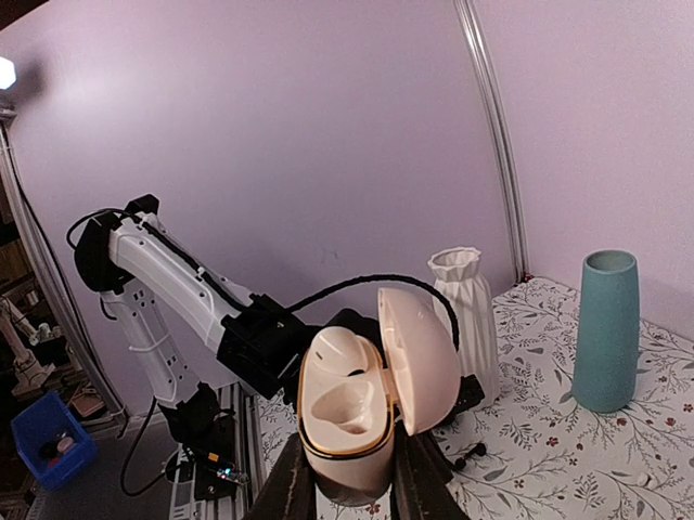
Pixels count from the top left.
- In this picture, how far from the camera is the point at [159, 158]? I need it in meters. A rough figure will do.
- roughly 0.61m
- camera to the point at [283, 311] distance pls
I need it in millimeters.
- roughly 376mm
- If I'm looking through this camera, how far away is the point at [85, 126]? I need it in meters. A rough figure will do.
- roughly 0.55m
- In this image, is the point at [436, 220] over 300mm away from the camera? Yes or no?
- yes
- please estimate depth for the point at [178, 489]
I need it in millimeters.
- roughly 479mm
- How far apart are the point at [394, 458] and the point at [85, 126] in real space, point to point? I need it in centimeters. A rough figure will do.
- roughly 76cm
